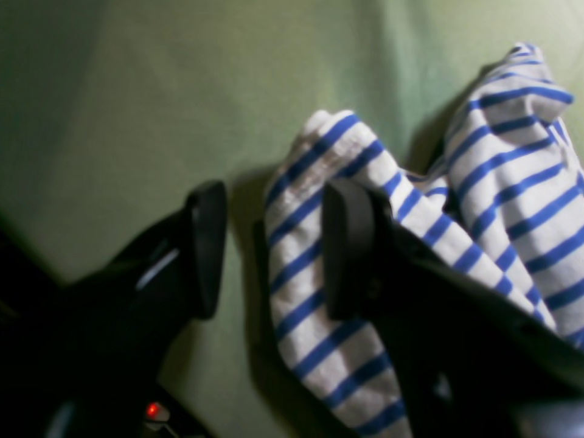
Input: Pick the farther one: point x=538, y=145 or point x=298, y=325. Reply in plain English.
Output: Of point x=538, y=145 and point x=298, y=325, the camera is farther from point x=538, y=145.
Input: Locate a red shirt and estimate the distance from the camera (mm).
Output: This photo doesn't show any red shirt.
Input: the depth at point x=334, y=391? Roughly is fine. Reply in plain English.
Output: In camera coordinates, point x=334, y=391 has a depth of 138mm.
Input: Give the pixel coordinates of the table.
Output: x=126, y=92
